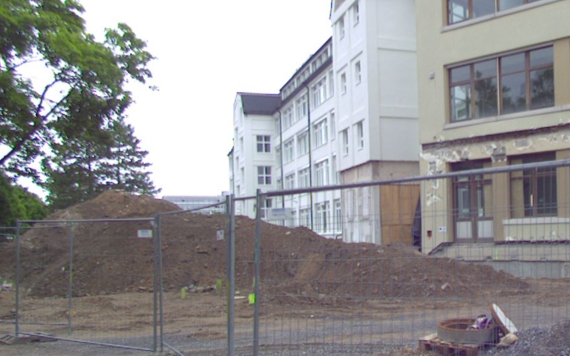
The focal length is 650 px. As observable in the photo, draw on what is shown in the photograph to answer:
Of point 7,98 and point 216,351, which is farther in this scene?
point 7,98

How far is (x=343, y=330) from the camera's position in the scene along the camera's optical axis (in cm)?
1169

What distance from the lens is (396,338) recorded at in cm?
1031

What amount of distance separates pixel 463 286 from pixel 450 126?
12661mm

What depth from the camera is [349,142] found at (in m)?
44.5

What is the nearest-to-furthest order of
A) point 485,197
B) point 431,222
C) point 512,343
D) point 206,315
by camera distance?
point 512,343, point 206,315, point 431,222, point 485,197

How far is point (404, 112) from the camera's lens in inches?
1636

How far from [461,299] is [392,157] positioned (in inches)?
1029

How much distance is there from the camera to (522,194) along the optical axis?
25.7 m

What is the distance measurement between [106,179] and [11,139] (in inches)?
2318

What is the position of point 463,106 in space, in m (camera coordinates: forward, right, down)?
(31.74, 8.84, -3.47)

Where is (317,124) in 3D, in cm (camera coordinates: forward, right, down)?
(6595, 334, -520)

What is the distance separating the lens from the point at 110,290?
20.1 metres

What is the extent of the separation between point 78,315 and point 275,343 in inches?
284

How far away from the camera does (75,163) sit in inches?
3224

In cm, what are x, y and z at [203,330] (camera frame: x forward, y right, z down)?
(1267, -153, 283)

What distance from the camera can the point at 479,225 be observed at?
1067 inches

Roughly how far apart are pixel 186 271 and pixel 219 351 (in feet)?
34.2

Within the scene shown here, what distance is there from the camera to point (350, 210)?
4533cm

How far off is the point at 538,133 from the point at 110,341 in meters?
19.1

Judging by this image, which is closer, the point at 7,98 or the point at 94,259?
the point at 7,98

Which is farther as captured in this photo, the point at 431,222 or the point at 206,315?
the point at 431,222

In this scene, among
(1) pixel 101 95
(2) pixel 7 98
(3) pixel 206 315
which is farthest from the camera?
(1) pixel 101 95
